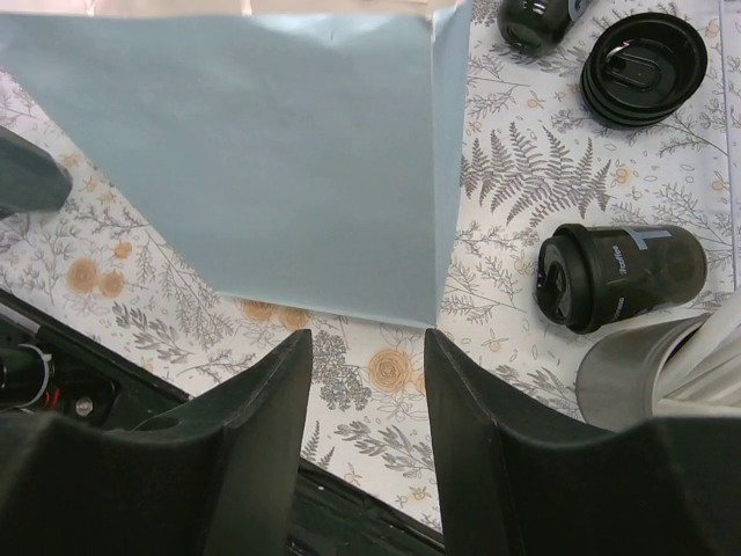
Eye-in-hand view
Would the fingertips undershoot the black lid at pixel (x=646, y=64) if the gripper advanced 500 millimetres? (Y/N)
N
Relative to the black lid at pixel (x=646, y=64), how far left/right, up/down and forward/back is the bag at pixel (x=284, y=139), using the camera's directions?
left by 281 millimetres, down by 122 millimetres, back by 176 millimetres
